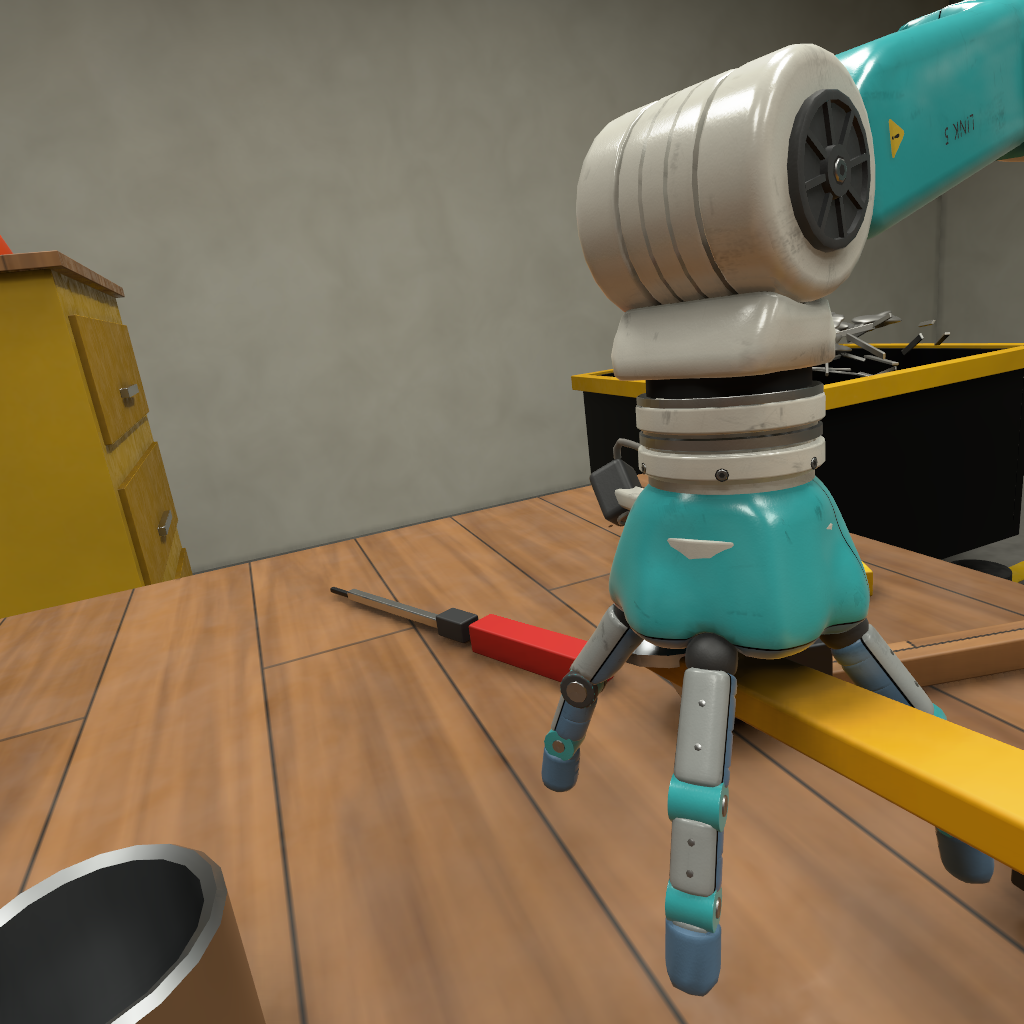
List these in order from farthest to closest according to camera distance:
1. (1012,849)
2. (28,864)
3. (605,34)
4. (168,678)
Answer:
(605,34) → (168,678) → (28,864) → (1012,849)

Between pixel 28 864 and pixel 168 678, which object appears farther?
pixel 168 678

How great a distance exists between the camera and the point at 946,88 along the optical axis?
24.7 cm

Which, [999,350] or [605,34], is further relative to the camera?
[605,34]

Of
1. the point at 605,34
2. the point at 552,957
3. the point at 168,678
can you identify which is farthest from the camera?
the point at 605,34

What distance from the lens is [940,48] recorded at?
241mm

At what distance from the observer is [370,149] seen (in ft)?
12.27

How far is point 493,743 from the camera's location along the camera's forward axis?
0.48 meters

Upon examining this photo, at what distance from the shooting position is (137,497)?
1741 millimetres

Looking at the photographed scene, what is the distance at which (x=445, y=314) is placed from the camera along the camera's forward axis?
4070 mm

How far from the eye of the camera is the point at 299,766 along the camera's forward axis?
480 millimetres

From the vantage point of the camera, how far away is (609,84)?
13.575 feet

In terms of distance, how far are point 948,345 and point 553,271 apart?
2.36 meters

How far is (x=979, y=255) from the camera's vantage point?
506.8cm

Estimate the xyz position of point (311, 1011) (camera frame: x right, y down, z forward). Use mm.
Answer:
(-86, 215, 305)

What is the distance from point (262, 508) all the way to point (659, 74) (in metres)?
3.45

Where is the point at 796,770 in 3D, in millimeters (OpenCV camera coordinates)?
(166, 151, 414)

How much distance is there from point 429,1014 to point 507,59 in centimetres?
449.9

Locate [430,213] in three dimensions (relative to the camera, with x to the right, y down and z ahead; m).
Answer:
(-0.450, -1.650, 3.922)

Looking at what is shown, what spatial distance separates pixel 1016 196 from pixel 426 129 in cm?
395.6

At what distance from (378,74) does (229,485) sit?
7.509ft

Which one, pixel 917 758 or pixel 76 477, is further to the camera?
pixel 76 477

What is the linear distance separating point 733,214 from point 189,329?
3.91m
